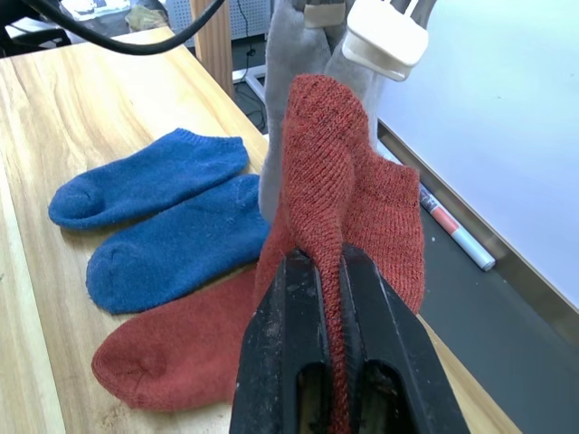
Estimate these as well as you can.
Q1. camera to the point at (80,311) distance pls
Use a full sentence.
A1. The camera is separated from the point at (80,311) by 251 mm.

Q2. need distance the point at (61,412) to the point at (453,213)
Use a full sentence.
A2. The segment joining the point at (61,412) and the point at (453,213) has a length of 1206 mm.

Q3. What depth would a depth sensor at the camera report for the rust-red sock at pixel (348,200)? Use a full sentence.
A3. The camera depth at the rust-red sock at pixel (348,200) is 98 mm.

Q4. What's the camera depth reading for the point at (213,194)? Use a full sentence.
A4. The point at (213,194) lies at roughly 316 mm from the camera.

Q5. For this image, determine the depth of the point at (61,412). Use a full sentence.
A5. Along the camera's viewing axis, the point at (61,412) is 214 mm out.

